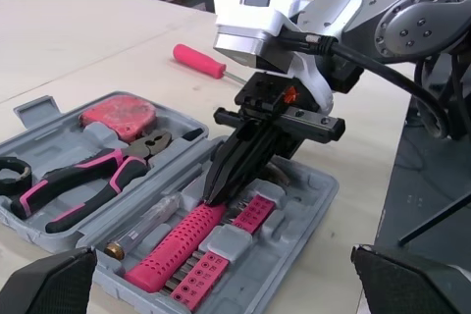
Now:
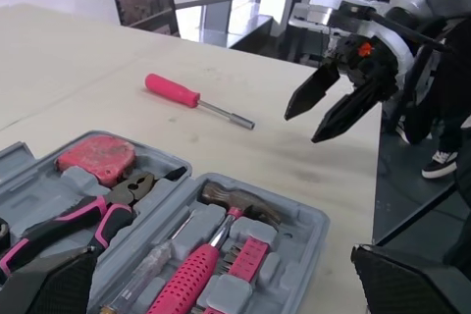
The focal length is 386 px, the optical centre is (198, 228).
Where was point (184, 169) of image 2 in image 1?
[201, 130]
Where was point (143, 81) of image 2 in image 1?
[171, 51]
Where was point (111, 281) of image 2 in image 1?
[120, 221]
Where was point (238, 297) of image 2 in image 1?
[238, 245]
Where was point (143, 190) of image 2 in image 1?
[159, 147]
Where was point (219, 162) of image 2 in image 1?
hidden
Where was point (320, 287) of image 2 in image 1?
[322, 247]
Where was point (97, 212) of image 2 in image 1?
[114, 162]
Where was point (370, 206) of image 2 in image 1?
[384, 179]
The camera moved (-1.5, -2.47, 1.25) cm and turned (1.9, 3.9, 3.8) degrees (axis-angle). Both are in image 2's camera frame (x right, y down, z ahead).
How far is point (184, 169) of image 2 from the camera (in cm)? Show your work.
In image 1: (201, 130)
Lens distortion: small
Without the rotation = (201, 130) rotated by (-1.9, -3.9, -3.8) degrees = (169, 144)
Shift in y = 144 - 169 = -25 px
Pixels from centre = 144 - 228 = -84 px
Depth = (focal length × move down - pixels from centre × move ahead) / shift = (386 × (-2.47) - (-84) × 1.25) / (-25) = (-953.42 - (-105)) / (-25) = -848.42 / (-25) = 33.9 cm
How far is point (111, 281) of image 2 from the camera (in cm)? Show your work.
In image 1: (120, 221)
Lens distortion: small
Without the rotation = (120, 221) rotated by (-1.9, -3.9, -3.8) degrees = (92, 240)
Shift in y = 240 - 281 = -41 px
Pixels from centre = 240 - 228 = 12 px
Depth = (focal length × move down - pixels from centre × move ahead) / shift = (386 × (-2.47) - 12 × 1.25) / (-41) = (-953.42 - 15) / (-41) = -968.42 / (-41) = 23.6 cm
